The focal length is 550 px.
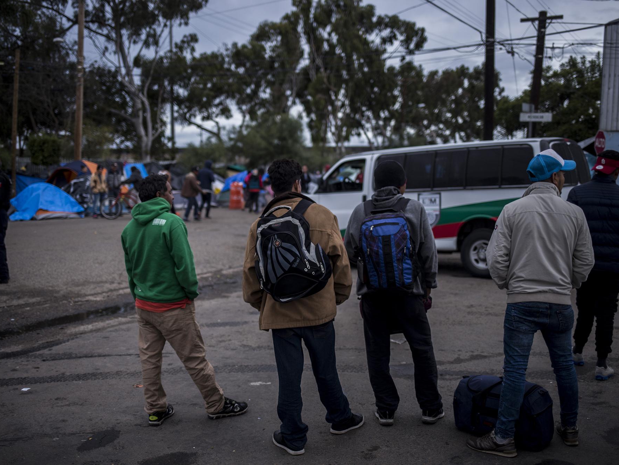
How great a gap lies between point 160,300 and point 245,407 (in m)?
1.06

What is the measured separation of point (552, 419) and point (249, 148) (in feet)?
114

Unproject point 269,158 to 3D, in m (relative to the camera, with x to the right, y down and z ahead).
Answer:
(-2.77, -5.12, 37.76)

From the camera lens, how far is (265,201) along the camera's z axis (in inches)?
891

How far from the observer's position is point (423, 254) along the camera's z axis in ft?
11.9

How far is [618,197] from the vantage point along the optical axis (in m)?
4.42

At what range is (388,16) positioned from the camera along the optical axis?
40700 mm

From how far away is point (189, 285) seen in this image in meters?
3.75

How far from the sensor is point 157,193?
3.84 m

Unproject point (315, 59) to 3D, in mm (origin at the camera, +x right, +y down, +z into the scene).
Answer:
(422, -13149, 41566)

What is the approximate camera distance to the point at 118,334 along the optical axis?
20.8ft

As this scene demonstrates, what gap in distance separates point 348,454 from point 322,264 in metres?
1.22

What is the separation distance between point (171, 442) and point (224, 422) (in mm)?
435

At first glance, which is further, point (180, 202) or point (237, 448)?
point (180, 202)

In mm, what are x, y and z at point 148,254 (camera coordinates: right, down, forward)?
(-1104, 153, 3746)

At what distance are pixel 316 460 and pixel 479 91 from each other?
154 feet

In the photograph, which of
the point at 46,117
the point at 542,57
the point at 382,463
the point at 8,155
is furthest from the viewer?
the point at 46,117

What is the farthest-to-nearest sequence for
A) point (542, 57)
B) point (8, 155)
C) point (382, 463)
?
point (8, 155) > point (542, 57) > point (382, 463)

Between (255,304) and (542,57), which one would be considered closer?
(255,304)

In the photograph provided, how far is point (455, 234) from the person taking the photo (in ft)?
30.7

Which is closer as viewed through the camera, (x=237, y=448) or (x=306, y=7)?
(x=237, y=448)

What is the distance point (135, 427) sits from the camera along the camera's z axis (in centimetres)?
384

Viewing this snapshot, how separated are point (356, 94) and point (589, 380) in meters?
39.5
